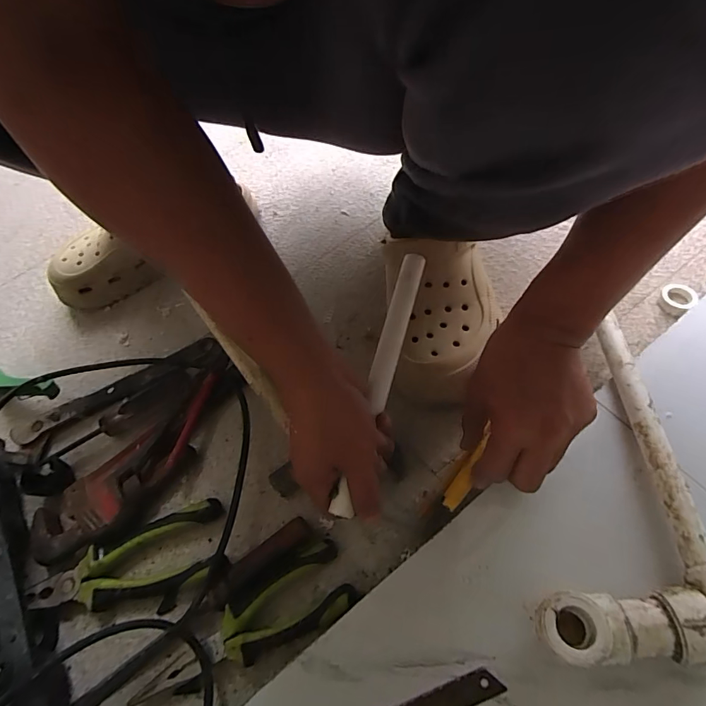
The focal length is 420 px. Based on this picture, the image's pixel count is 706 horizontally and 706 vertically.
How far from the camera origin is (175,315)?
54.1 centimetres

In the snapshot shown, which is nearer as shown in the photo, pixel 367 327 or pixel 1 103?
pixel 1 103

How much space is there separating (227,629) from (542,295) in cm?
35.7

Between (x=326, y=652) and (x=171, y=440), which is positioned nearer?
(x=326, y=652)

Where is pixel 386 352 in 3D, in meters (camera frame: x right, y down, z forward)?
(0.029, -0.001, 0.369)

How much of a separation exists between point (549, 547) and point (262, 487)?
0.259 meters

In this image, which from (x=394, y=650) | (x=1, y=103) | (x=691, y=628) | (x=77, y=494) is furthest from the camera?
(x=77, y=494)

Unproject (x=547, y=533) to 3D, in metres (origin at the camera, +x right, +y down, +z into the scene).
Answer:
(0.155, 0.144, 0.338)

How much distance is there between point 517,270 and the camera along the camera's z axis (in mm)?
491

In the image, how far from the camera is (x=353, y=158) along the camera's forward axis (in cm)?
63.3

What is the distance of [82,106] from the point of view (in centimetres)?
24.0

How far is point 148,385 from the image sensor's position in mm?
481

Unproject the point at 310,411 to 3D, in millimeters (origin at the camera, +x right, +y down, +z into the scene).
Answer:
(-31, 42, 307)

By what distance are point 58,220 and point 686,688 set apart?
0.895 m

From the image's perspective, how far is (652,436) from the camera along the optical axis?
13.17 inches

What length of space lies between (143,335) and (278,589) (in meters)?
0.345

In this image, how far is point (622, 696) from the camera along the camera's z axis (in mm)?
282

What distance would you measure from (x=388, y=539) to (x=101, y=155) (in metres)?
0.358

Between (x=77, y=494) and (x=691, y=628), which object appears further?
(x=77, y=494)

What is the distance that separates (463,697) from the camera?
11.48 inches

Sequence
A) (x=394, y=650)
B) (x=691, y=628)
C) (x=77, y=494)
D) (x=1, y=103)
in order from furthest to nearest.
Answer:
(x=77, y=494), (x=394, y=650), (x=691, y=628), (x=1, y=103)

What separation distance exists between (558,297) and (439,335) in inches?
4.84

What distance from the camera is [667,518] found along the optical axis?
1.061 ft
